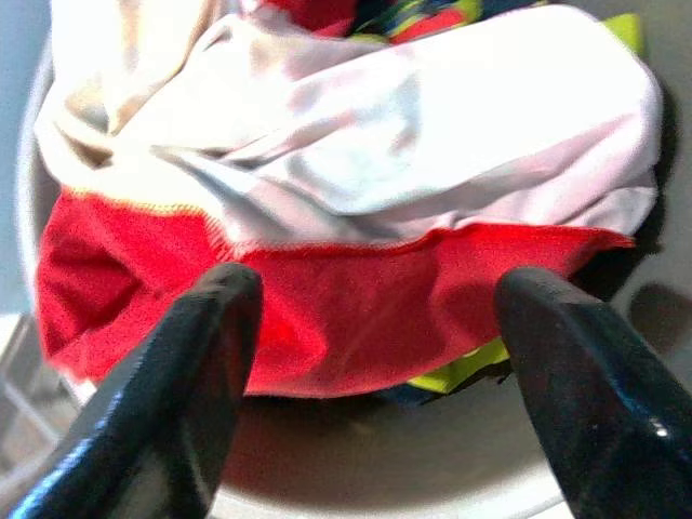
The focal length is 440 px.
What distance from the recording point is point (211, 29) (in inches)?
6.80

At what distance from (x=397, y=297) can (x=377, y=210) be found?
0.103ft

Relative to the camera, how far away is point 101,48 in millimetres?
183

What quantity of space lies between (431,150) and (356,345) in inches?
2.89

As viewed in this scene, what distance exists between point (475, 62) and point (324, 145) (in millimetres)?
64

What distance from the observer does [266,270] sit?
0.141 metres

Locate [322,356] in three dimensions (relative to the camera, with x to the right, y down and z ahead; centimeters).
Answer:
(-0.9, 3.2, 14.5)

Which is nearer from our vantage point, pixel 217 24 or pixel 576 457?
pixel 576 457

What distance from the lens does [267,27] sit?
172mm

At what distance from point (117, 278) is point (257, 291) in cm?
13.4

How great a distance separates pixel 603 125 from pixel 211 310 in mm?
140

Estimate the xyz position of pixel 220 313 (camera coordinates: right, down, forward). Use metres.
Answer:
(-0.022, 0.009, 0.074)

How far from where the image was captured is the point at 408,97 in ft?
0.514

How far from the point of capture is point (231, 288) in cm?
8.4

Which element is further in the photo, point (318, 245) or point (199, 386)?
point (318, 245)

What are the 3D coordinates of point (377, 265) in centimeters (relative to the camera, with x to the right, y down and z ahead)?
(1.0, 0.2, 15.1)

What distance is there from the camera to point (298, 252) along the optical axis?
0.471ft

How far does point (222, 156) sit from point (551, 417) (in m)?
0.138

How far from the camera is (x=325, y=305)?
14.6 centimetres

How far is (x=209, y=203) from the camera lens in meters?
0.147

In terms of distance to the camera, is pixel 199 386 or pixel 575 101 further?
pixel 575 101
